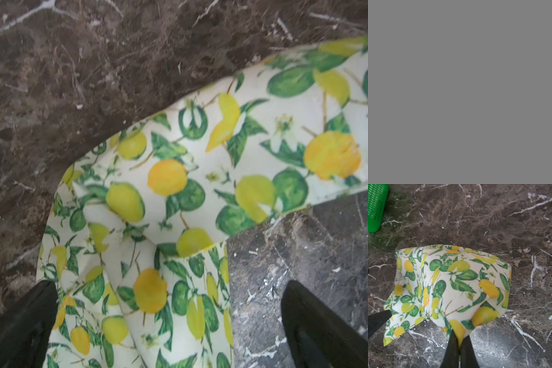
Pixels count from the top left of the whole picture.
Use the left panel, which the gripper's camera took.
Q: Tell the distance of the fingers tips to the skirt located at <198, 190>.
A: about 5.6 centimetres
